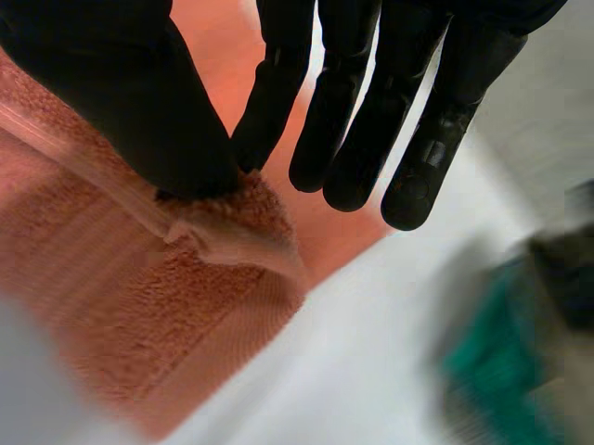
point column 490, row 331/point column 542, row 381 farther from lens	point column 490, row 331
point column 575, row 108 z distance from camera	50.0cm
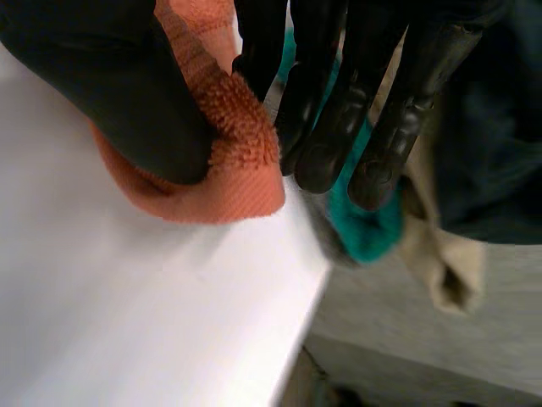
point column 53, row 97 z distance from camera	17.5cm
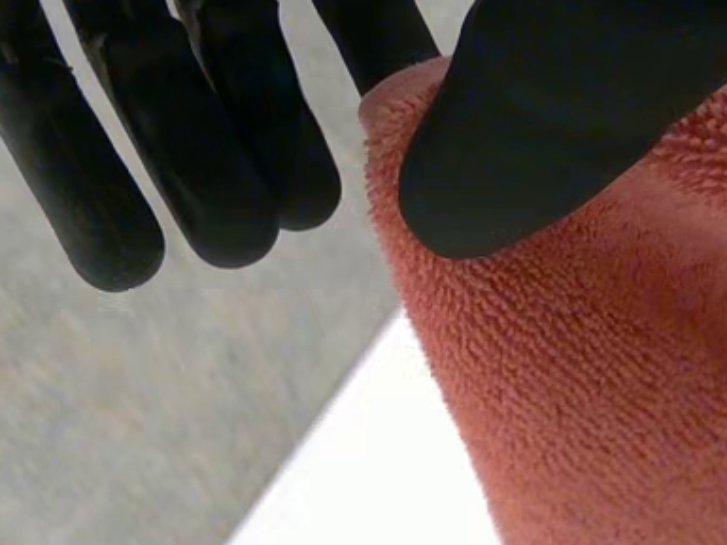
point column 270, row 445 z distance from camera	66.9cm
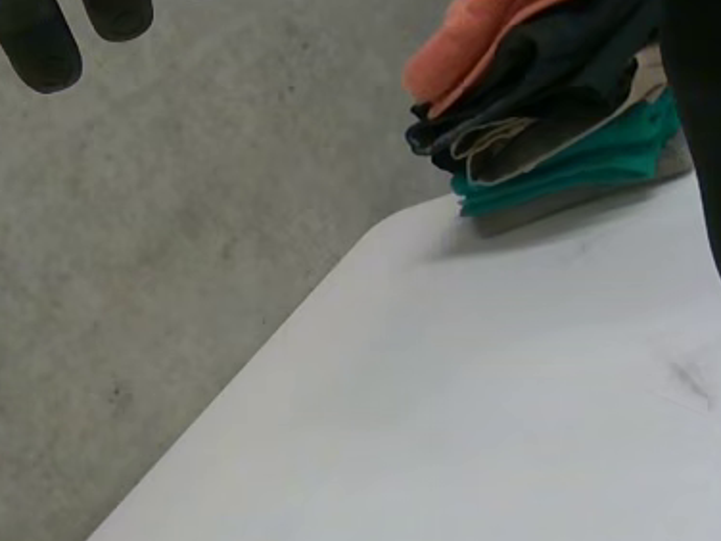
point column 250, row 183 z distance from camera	88.0cm
